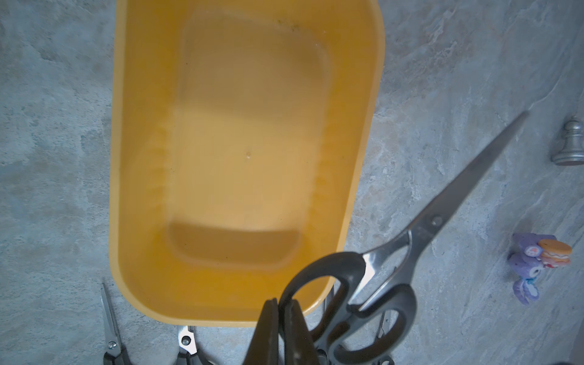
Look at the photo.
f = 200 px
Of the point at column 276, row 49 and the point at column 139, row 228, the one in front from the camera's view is the point at column 139, row 228.
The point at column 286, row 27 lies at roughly 6.8 in from the camera.
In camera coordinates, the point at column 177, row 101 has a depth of 6.8 in.
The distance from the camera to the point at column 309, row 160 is 8.0 in.
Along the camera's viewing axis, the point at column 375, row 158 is 8.6 in out.
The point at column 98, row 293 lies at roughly 7.7 in from the camera.
